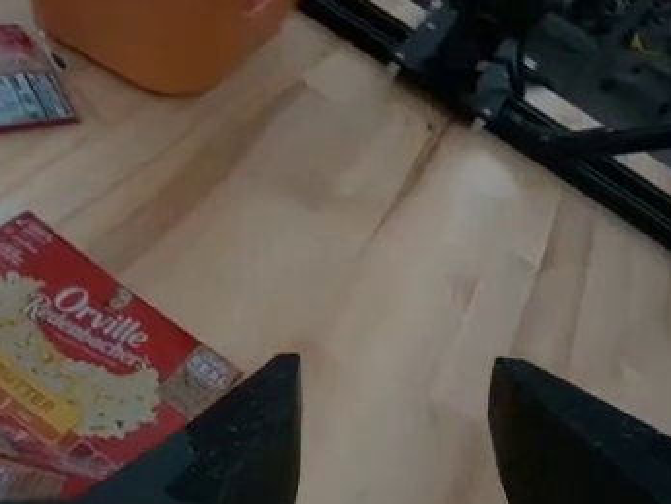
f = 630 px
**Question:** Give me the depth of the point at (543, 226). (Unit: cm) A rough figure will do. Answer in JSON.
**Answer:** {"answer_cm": 61}

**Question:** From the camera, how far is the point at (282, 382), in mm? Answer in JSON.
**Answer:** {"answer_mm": 92}

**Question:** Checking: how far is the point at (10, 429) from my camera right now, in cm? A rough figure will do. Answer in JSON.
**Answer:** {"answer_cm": 30}

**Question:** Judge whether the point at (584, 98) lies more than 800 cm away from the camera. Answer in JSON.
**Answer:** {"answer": false}

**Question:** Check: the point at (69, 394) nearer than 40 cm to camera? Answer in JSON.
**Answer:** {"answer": true}

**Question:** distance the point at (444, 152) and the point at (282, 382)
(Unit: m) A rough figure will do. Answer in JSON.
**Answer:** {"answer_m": 0.56}

